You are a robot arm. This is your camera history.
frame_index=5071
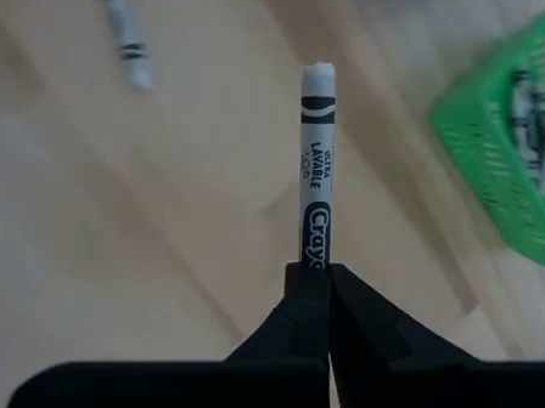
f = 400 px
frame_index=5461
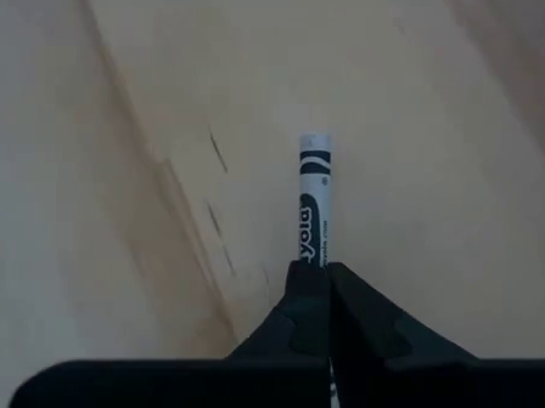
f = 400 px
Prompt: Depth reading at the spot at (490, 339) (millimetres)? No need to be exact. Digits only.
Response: 112

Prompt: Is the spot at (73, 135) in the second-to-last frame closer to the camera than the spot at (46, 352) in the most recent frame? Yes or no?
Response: No

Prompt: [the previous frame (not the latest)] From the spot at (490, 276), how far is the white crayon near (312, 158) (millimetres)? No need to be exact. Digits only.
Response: 238

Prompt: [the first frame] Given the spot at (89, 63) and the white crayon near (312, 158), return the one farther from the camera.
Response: spot at (89, 63)

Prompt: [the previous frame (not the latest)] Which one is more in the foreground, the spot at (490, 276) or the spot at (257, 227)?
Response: spot at (257, 227)

